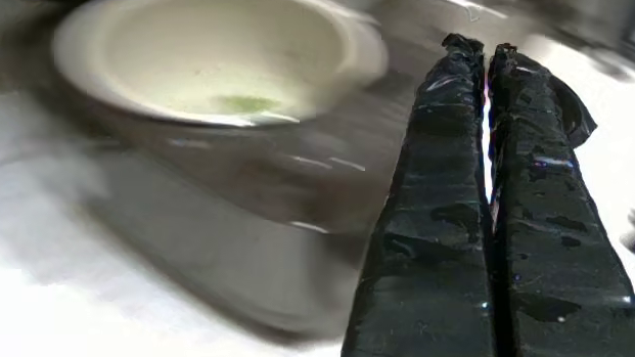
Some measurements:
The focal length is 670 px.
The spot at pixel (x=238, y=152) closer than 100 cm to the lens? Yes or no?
yes
